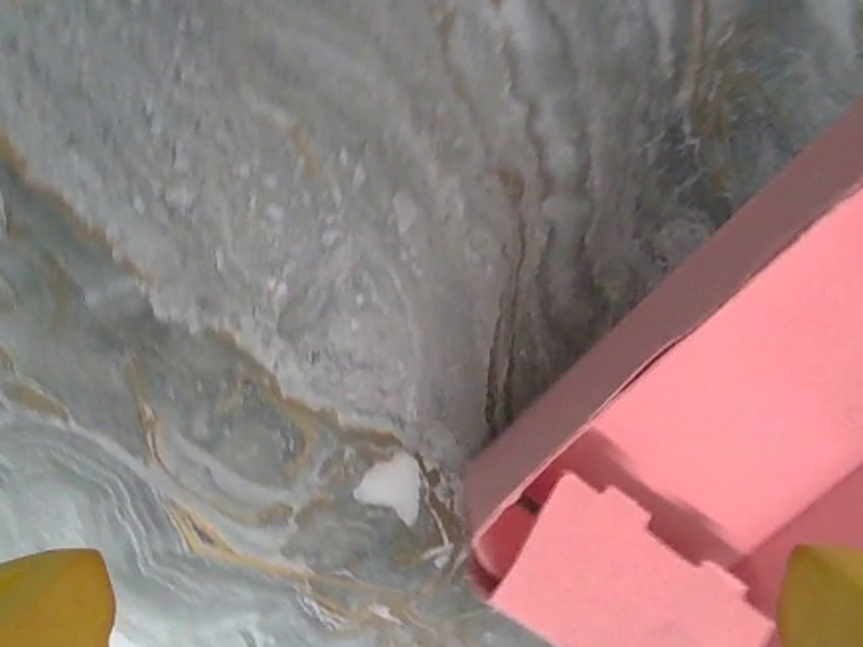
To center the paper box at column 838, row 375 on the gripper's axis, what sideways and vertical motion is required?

110 mm right and 38 mm down.

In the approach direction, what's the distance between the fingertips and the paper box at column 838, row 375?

116 mm.

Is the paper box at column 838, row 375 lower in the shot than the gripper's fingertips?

No.

